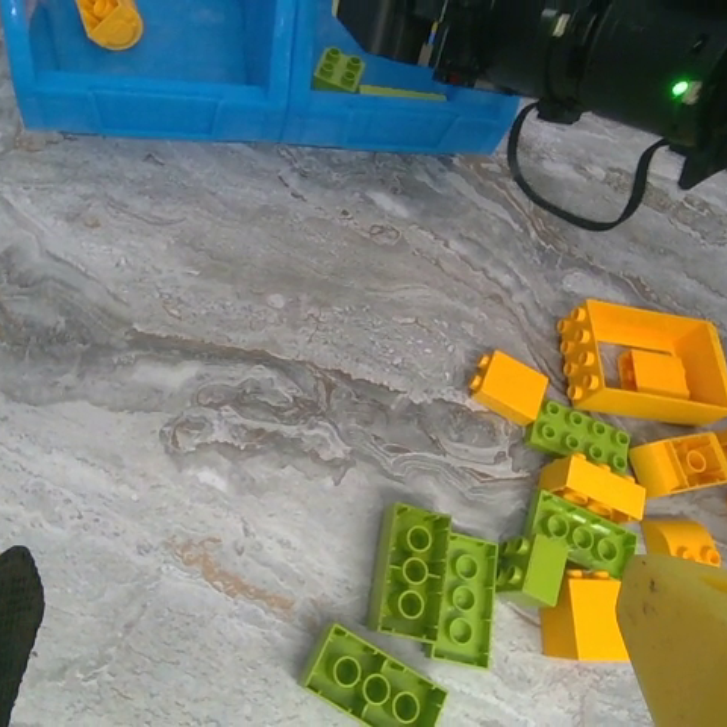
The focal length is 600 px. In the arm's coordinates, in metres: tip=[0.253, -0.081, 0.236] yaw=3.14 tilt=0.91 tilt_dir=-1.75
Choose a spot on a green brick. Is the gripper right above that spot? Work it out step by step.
Green brick: pixel (561, 432)
Spot straight below the gripper: (222, 624)
Error right in the image: about 0.196 m
Error up in the image: about 0.108 m
Image right, in the arm's axes = (cos(yaw), sin(yaw)) = (cos(3.14), sin(3.14)) = (-1.000, 0.002)
Image up, in the arm's axes = (-sin(yaw), cos(yaw)) = (-0.002, -1.000)
Move = error right * image right + error up * image up = 0.196 * (-1.000, 0.002) + 0.108 * (-0.002, -1.000) = (-0.196, -0.108) m
Goal = tip + move = (0.253, -0.081) + (-0.196, -0.108) = (0.057, -0.189) m
Length of the move = sqrt((-0.196)^2 + (-0.108)^2) = 0.224 m
Lined up (within 0.02 m)? 0.224 >= 0.02, so no
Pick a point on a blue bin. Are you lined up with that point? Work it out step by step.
Blue bin: pixel (218, 68)
Spot straight below the gripper: (222, 624)
Error right in the image: about -0.029 m
Error up in the image: about 0.363 m
Image right, in the arm's axes = (cos(yaw), sin(yaw)) = (cos(3.14), sin(3.14)) = (-1.000, 0.002)
Image up, in the arm's axes = (-sin(yaw), cos(yaw)) = (-0.002, -1.000)
Move = error right * image right + error up * image up = -0.029 * (-1.000, 0.002) + 0.363 * (-0.002, -1.000) = (0.028, -0.363) m
Goal = tip + move = (0.253, -0.081) + (0.028, -0.363) = (0.281, -0.444) m
Length of the move = sqrt(0.028^2 + (-0.363)^2) = 0.364 m
Lined up (within 0.02 m)? 0.364 >= 0.02, so no
